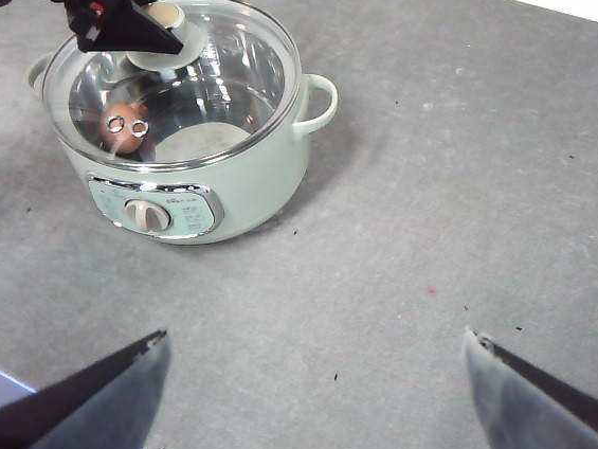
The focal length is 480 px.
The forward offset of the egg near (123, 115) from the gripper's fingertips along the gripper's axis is 15.6 in.
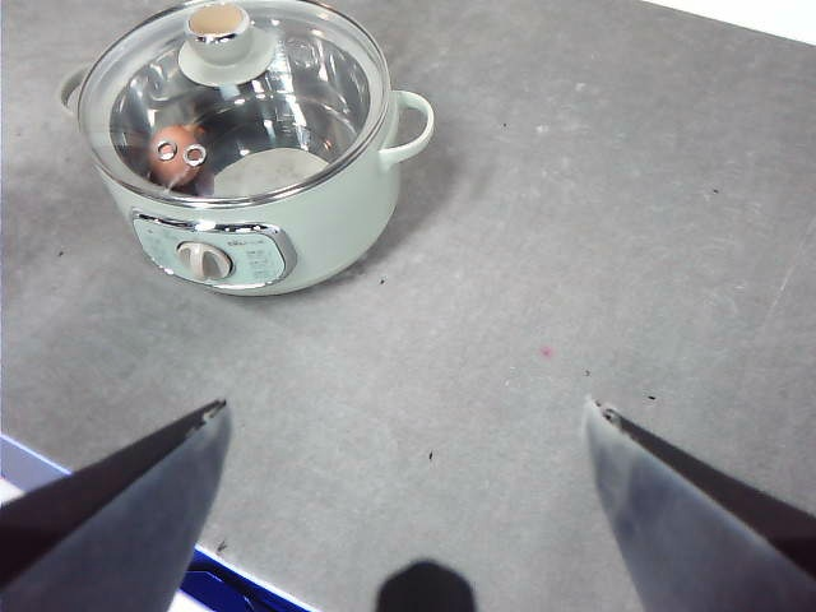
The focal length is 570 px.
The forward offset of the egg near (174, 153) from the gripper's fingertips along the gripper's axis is 15.5 in.
